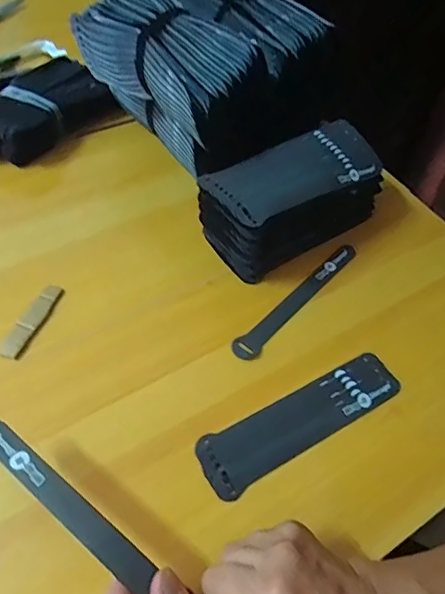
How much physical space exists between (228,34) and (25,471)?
1.447 feet

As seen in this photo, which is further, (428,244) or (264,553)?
(428,244)

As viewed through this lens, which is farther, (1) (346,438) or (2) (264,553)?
(1) (346,438)

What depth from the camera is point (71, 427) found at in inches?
15.99

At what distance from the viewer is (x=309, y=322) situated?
30.53 inches

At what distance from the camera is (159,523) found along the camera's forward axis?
366mm

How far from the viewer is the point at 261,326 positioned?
48.1 cm

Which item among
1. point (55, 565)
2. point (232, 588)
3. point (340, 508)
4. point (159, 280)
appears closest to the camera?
point (232, 588)

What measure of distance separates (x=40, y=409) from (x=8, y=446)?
8.0 centimetres

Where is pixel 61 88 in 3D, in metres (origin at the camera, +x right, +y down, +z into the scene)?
(-0.248, -0.320, 0.719)

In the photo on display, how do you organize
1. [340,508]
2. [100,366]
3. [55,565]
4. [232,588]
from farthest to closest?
1. [100,366]
2. [340,508]
3. [55,565]
4. [232,588]

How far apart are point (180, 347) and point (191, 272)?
3.52 inches

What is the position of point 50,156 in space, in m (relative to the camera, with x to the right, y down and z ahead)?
(-0.226, -0.184, 0.612)

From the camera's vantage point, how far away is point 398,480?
0.415 metres

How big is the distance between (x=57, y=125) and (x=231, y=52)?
0.265m

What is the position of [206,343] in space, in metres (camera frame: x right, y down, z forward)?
(-0.017, 0.048, 0.479)

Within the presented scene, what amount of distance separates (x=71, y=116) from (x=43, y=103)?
0.522ft

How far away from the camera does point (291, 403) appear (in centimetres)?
42.3

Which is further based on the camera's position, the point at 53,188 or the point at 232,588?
the point at 53,188

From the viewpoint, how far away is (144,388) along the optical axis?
1.456 feet

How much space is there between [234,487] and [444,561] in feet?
0.515

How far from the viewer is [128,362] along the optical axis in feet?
1.499

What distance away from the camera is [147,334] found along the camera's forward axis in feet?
1.566
